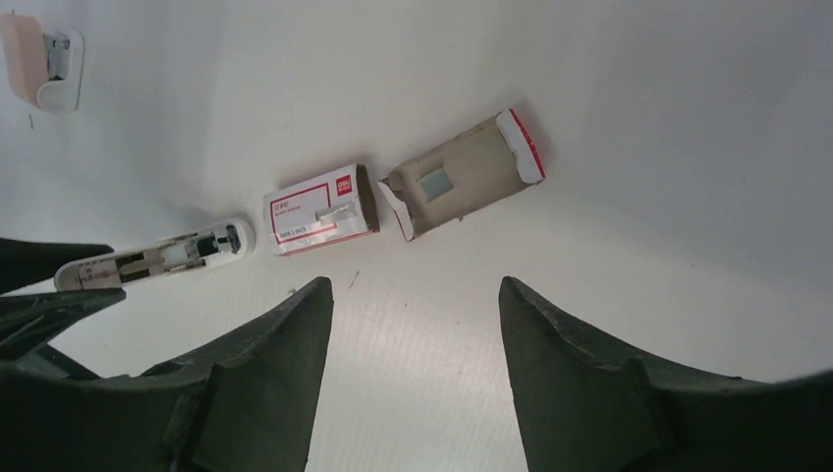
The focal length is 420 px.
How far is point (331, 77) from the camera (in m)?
0.24
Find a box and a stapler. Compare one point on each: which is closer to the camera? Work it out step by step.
Box: pixel (319, 211), depth ≈ 23.6 cm
Stapler: pixel (41, 51), depth ≈ 30.5 cm
Compare the depths: 23.6 < 30.5
Closer: box
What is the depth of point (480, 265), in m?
0.22
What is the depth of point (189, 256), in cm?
27.4
